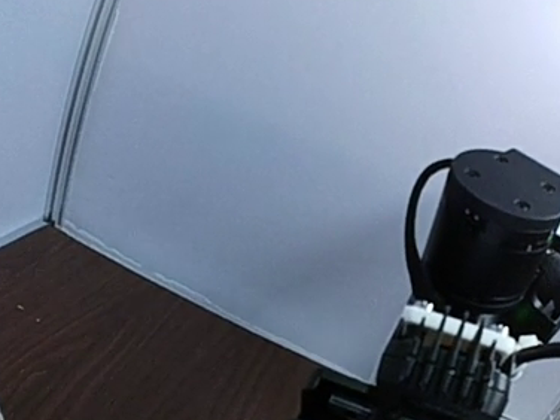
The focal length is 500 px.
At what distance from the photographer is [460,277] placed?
0.701 ft

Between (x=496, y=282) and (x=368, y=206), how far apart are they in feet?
1.804

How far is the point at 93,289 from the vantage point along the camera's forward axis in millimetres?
748

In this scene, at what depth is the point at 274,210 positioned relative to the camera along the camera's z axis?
31.43 inches

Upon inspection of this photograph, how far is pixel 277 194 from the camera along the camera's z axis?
79.0 cm

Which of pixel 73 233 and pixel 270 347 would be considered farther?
pixel 73 233

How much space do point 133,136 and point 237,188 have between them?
0.689ft

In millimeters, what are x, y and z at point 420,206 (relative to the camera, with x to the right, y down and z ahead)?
(209, -7, 728)

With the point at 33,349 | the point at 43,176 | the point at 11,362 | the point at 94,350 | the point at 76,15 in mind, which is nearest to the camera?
the point at 11,362

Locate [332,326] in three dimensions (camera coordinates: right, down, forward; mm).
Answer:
(87, 195, 818)

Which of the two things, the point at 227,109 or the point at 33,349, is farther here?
the point at 227,109

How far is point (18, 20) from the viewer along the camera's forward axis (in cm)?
62.7

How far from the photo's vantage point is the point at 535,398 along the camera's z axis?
2.486ft

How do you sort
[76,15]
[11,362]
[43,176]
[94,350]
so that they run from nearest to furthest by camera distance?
[11,362], [94,350], [76,15], [43,176]

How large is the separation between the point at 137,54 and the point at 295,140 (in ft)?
1.021

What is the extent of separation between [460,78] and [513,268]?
1.771 feet

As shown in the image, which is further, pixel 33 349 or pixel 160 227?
pixel 160 227

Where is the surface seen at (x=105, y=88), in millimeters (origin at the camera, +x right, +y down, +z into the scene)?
(-309, -214, 834)

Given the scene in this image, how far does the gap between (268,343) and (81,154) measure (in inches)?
18.95

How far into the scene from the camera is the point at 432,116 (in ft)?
2.282

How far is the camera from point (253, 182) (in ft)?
2.615

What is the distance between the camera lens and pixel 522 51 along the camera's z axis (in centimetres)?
63.4

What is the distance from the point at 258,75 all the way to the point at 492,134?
36.0 cm
